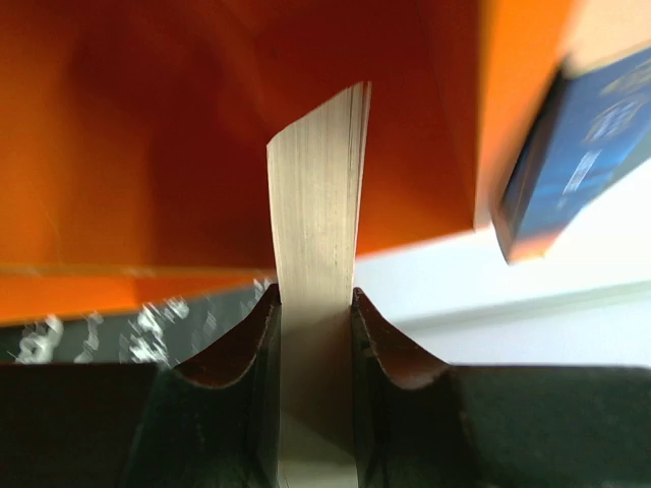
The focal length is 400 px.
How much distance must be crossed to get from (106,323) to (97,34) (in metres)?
0.273

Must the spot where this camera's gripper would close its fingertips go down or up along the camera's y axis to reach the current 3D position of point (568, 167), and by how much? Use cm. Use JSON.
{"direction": "up", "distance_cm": 4.2}

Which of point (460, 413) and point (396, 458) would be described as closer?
point (460, 413)

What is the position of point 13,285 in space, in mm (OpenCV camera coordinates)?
(-234, 28, 292)

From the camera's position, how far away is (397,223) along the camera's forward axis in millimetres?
307

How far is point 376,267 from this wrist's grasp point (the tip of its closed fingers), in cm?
64.0

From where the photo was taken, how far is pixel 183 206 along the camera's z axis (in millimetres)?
215

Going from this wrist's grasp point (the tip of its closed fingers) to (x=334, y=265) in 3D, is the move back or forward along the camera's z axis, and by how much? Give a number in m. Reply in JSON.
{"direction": "back", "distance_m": 0.027}

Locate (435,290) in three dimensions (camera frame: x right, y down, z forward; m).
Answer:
(0.233, 0.091, 0.851)

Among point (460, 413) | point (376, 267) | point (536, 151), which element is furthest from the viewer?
point (376, 267)

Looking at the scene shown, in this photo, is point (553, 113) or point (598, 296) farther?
point (598, 296)

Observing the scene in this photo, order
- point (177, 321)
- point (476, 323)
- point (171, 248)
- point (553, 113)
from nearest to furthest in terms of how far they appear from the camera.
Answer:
point (553, 113), point (171, 248), point (177, 321), point (476, 323)

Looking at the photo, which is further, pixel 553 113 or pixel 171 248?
pixel 171 248

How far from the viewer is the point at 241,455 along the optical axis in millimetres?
64

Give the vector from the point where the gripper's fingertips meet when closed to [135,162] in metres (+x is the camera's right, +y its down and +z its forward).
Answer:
(-0.090, -0.060, 0.039)

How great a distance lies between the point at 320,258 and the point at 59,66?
0.137 meters

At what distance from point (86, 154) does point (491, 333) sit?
2.988 ft

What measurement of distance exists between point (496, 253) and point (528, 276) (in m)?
0.117

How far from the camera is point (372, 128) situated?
1.023ft

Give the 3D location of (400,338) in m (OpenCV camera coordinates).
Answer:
(0.018, 0.022, 0.097)

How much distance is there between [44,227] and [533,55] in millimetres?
159

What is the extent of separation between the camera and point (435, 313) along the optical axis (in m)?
0.936

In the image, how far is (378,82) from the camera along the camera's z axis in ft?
1.005

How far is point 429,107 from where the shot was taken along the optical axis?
0.295 m

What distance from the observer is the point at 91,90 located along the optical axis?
172 millimetres

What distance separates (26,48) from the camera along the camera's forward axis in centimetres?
14.9

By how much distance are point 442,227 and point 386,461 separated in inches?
9.52
